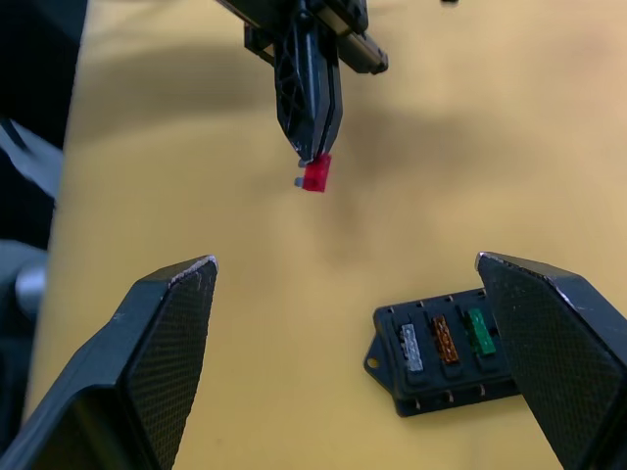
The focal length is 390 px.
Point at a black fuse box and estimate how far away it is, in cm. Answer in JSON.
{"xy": [447, 356], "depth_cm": 16.2}
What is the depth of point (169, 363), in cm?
7.1
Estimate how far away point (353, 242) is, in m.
0.217
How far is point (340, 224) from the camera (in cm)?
22.2
